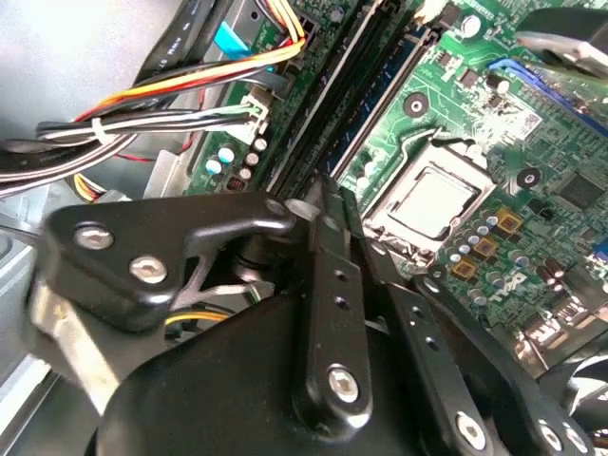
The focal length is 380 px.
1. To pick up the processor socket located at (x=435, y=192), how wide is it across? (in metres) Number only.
0.059
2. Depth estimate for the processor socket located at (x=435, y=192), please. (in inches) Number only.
7.8
